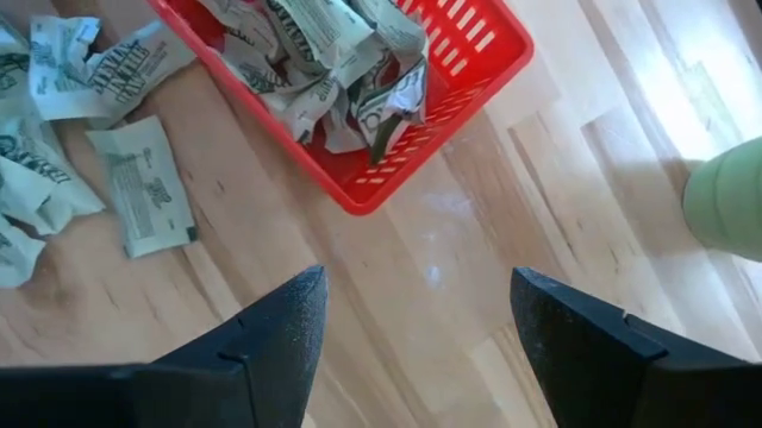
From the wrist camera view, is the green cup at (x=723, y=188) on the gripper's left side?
nope
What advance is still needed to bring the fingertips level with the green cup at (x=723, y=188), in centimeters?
Looks like 12.4 centimeters.
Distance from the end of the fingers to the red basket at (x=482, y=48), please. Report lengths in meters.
0.132 meters.
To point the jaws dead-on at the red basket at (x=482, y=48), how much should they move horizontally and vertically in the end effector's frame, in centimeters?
Go 3.6 centimeters right and 6.6 centimeters up.
